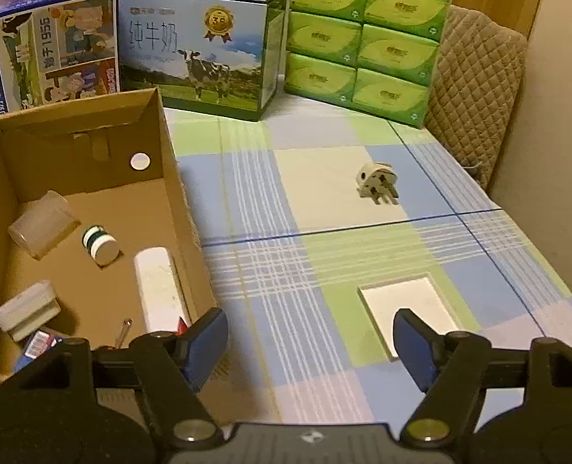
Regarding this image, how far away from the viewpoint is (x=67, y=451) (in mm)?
51

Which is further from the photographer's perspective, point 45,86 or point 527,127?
point 527,127

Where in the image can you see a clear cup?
(41, 224)

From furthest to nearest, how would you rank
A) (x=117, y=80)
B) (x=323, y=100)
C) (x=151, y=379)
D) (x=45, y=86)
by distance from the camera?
(x=323, y=100)
(x=117, y=80)
(x=45, y=86)
(x=151, y=379)

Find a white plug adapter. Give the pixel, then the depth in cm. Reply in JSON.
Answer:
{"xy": [378, 182], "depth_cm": 50.1}

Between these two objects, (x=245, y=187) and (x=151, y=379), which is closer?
(x=151, y=379)

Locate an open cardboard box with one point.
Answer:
(172, 179)

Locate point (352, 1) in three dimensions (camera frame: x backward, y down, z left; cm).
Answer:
(-56.5, -37.3, -10.3)

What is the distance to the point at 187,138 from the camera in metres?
0.581

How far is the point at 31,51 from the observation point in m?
0.432

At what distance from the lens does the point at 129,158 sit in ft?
1.528

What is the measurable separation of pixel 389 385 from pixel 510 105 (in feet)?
2.915

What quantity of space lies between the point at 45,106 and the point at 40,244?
6.06 inches

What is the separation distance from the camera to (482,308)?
39.2 cm

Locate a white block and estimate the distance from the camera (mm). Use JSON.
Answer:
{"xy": [159, 288], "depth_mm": 361}

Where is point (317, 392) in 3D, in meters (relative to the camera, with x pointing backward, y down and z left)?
(-0.317, 0.135, -0.025)

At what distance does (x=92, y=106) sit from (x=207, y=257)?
0.215 meters

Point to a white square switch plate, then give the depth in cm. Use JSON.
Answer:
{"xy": [418, 296], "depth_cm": 40.2}

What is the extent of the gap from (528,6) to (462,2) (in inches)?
9.27

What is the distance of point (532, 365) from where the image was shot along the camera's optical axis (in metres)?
0.074

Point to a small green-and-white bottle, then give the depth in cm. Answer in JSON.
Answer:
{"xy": [100, 246], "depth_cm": 37.6}

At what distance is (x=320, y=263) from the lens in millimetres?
428

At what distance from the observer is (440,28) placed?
0.541 meters
